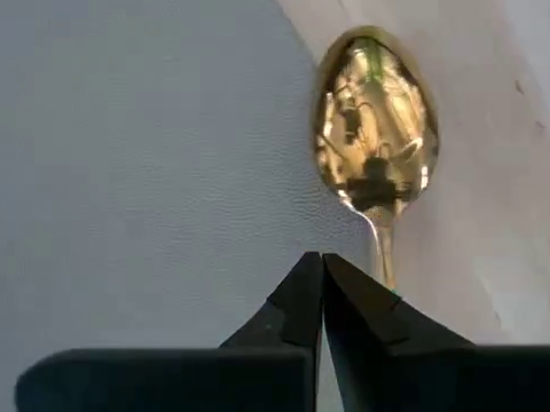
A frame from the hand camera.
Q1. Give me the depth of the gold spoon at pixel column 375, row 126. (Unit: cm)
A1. 12.1 cm

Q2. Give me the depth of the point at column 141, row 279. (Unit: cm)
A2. 16.4 cm

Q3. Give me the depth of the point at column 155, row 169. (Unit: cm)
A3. 15.4 cm

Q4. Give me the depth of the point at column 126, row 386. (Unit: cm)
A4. 3.6 cm

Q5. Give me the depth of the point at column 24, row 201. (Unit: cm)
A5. 16.9 cm

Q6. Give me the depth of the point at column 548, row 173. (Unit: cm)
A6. 12.6 cm

